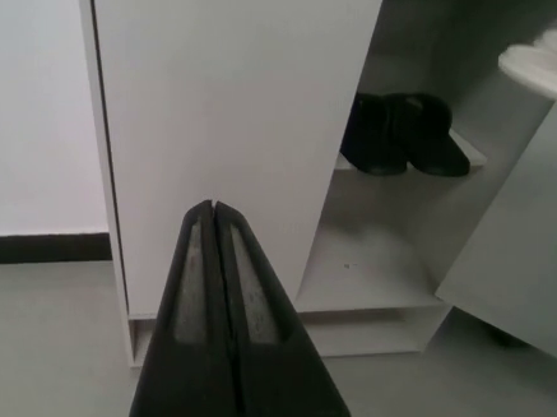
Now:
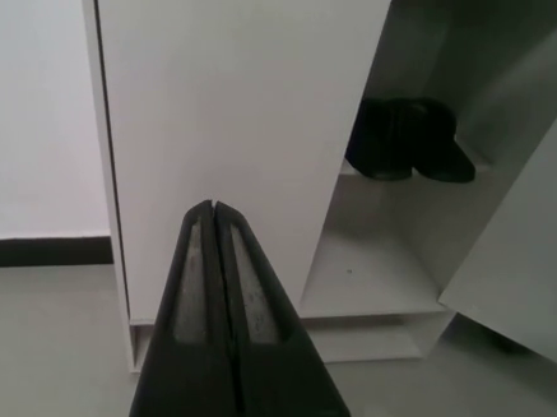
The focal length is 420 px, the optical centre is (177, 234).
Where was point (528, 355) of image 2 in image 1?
[526, 348]
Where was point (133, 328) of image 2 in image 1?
[132, 322]
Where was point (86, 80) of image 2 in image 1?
[83, 78]
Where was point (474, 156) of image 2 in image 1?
[469, 150]
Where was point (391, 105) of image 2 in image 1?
[387, 100]
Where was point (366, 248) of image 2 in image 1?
[363, 243]
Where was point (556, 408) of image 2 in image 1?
[551, 401]
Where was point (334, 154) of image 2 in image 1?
[329, 150]
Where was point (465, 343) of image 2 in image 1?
[462, 337]
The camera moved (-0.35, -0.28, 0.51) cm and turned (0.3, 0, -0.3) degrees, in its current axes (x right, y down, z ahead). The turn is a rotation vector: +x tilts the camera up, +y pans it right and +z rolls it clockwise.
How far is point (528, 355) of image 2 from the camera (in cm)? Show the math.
Same point in image 1: (526, 348)
Lens distortion: small
Without the rotation = (526, 348) rotated by (-0.3, 0, 0.3) degrees = (526, 352)
Shift in y = 352 - 355 = -3 px, too small to triangulate
Estimated depth ≈ 72.8 cm
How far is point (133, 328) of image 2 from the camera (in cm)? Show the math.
Same point in image 1: (132, 322)
Lens distortion: small
Without the rotation = (132, 322) rotated by (-0.3, 0, 0.3) degrees = (131, 324)
Shift in y = 324 - 328 = -4 px, too small to triangulate
Estimated depth ≈ 60.1 cm
